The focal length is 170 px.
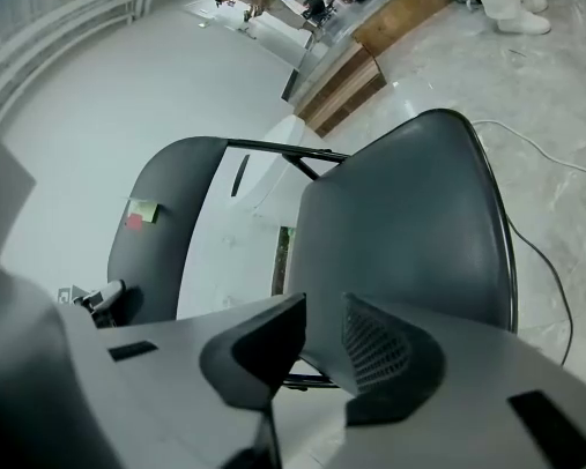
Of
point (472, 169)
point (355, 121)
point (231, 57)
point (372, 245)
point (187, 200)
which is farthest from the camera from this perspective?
point (231, 57)

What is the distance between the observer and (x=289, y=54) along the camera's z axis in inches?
76.91

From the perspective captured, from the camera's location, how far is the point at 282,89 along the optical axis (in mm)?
1705

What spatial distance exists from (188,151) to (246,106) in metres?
1.495

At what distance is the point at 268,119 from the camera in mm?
1516

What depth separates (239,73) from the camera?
1430mm

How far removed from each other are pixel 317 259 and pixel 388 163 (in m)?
0.217

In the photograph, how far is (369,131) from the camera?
86.4 cm

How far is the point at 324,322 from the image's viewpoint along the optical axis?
28.2 centimetres

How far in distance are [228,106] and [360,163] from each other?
160.8cm

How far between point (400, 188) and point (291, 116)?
65.2 centimetres

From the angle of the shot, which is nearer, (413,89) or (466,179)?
(466,179)

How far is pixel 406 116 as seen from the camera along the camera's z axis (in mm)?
636

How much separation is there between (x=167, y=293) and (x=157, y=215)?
0.153 metres

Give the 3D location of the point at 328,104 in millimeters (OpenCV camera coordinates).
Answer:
(269, -1068, 1184)

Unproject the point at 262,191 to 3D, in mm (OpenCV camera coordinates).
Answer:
(-132, -183, 739)

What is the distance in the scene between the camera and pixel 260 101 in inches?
59.17

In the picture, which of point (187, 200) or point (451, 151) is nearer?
point (451, 151)

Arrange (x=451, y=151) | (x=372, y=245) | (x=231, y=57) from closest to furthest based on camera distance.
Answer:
(x=451, y=151) < (x=372, y=245) < (x=231, y=57)

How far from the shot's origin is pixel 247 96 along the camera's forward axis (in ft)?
4.713

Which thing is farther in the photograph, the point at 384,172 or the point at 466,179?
the point at 384,172

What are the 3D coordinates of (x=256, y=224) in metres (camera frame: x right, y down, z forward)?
(-0.268, -0.068, 1.275)

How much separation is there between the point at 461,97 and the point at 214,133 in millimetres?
1589
